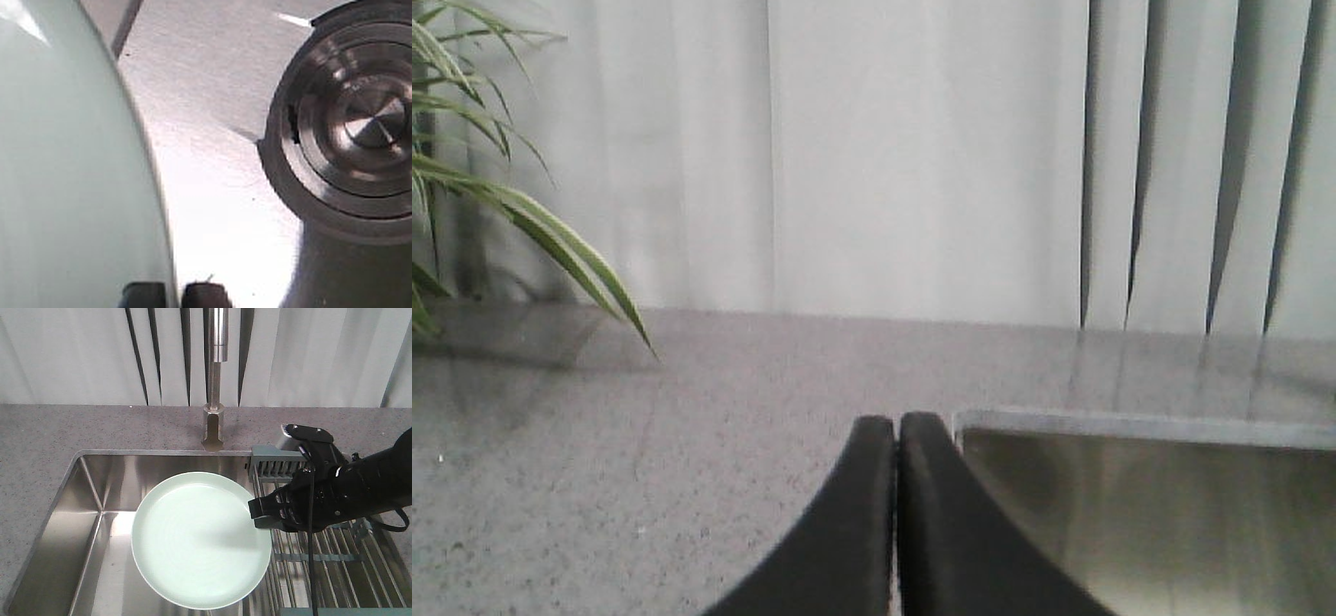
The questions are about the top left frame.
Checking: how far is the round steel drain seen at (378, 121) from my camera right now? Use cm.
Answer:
42.9 centimetres
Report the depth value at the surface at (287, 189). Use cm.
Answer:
44.0 centimetres
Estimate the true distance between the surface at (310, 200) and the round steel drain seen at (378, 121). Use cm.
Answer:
5.8 centimetres
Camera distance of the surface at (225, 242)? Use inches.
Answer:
17.6 inches
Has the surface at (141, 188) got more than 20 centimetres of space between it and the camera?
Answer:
no
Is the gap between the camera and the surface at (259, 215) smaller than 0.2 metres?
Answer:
no
